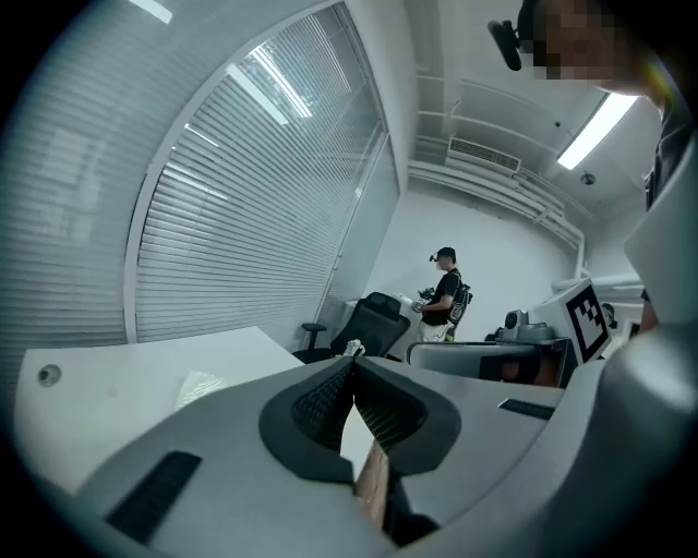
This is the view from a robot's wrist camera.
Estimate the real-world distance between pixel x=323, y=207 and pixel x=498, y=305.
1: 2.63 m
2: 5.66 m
1

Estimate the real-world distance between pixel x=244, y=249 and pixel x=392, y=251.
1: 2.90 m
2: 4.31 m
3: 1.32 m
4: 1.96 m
4

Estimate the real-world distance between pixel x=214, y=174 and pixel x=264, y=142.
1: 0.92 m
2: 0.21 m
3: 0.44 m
2

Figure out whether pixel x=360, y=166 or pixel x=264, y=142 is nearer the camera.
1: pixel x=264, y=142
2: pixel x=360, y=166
1

